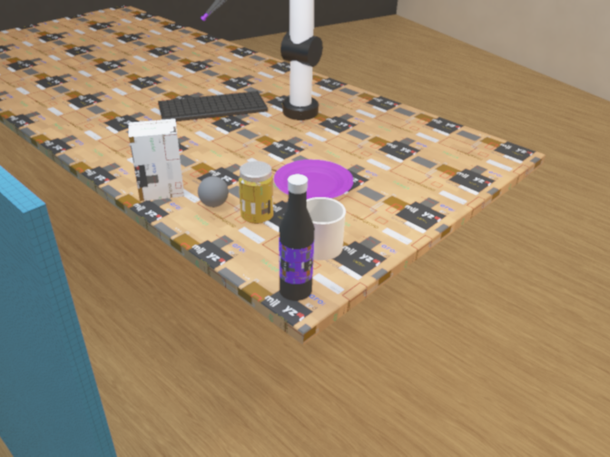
How far is the jar at (256, 192) from where the picture was taken, in feet? A rough figure will do. Number only.
4
Which is the more faraway one, the bottle at (296, 244) or the keyboard at (212, 106)?
keyboard
Can you tell how far the mug at (329, 231) is from the camera, in feet? A rough figure will do. Number only.
4
